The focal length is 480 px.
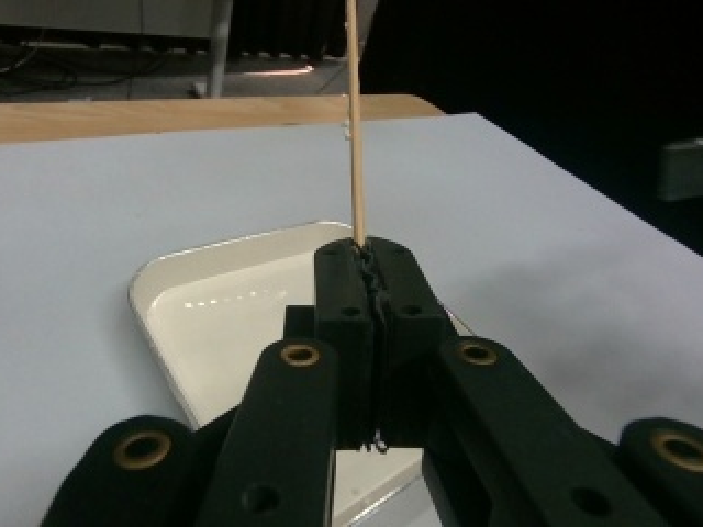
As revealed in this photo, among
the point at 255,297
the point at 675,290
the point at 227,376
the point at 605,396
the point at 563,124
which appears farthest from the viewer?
the point at 563,124

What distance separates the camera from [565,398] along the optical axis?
271mm

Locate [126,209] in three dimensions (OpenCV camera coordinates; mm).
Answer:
(-137, -33, 280)

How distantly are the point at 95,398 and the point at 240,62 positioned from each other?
2243 mm

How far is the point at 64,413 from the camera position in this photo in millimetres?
179

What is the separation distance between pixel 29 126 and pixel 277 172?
19.6 centimetres

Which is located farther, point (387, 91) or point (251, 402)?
point (387, 91)

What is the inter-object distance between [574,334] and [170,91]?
1795 millimetres

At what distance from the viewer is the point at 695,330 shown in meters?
0.364

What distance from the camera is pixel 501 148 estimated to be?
0.533 m

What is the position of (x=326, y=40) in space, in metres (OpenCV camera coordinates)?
(-0.131, -1.116, 2.379)

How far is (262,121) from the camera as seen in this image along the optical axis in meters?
0.455

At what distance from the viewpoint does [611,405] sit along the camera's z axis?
0.278 meters

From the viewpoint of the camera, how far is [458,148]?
49.9 centimetres

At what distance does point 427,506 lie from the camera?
198mm

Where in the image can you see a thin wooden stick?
[354,132]

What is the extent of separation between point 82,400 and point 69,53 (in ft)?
6.568

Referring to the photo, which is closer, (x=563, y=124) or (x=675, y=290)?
(x=675, y=290)
